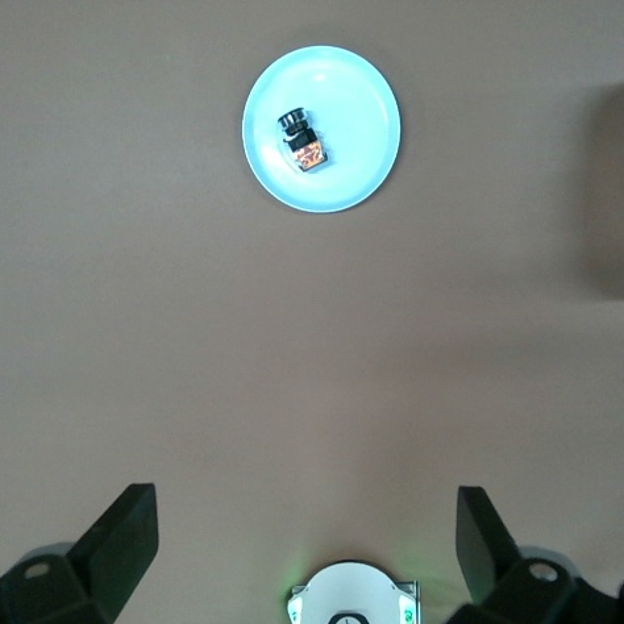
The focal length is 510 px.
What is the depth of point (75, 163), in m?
0.631
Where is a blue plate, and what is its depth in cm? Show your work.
Location: (348, 99)
Opposite edges: (321, 46), (321, 212)
Span in the image = 212 − 46 = 166 px
True span ≈ 18.6 cm
Depth = focal length × true span / span in the image = 510 × 18.6 / 166 = 57.1 cm
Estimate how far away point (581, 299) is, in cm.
64.7
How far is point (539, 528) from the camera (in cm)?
72.1
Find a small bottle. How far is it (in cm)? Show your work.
Location: (306, 148)
Opposite edges: (288, 114), (315, 167)
Span in the image = √((315 − 288)² + (167 − 114)²) = 59 px
True span ≈ 6.5 cm
Depth = focal length × true span / span in the image = 510 × 6.5 / 59 = 56.2 cm
